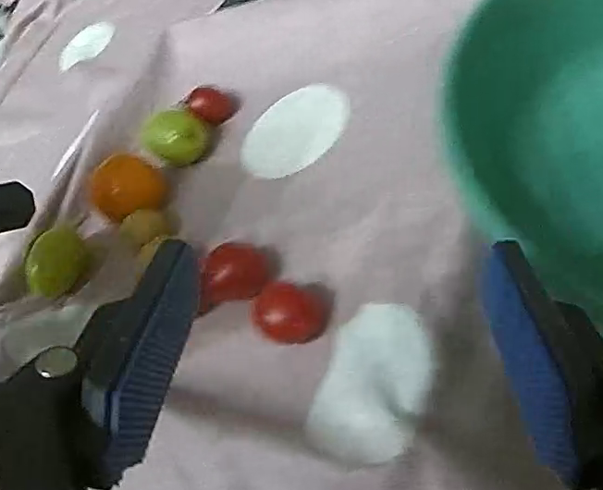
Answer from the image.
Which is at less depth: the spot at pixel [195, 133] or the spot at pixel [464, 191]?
the spot at pixel [464, 191]
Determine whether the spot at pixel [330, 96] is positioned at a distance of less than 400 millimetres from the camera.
yes
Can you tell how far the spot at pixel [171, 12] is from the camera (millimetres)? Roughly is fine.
roughly 515 millimetres
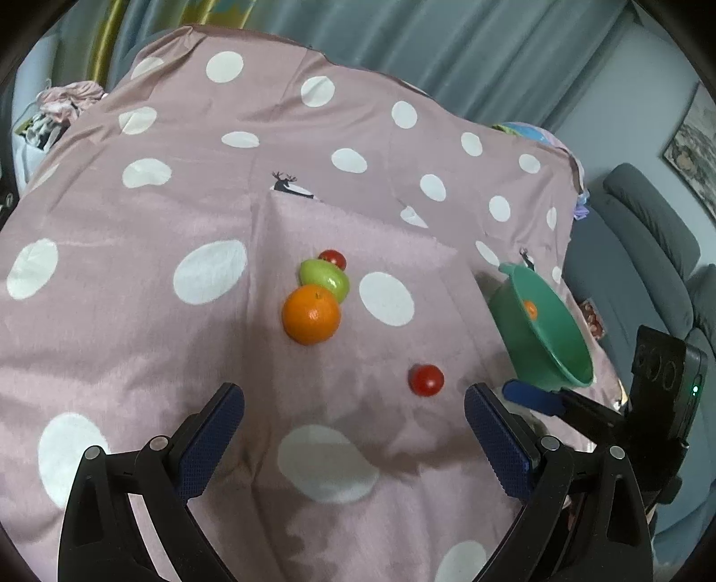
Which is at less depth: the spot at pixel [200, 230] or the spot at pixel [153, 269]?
the spot at pixel [153, 269]
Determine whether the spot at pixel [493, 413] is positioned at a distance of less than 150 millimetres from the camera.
yes
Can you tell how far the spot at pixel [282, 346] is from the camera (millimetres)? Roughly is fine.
roughly 209 millimetres
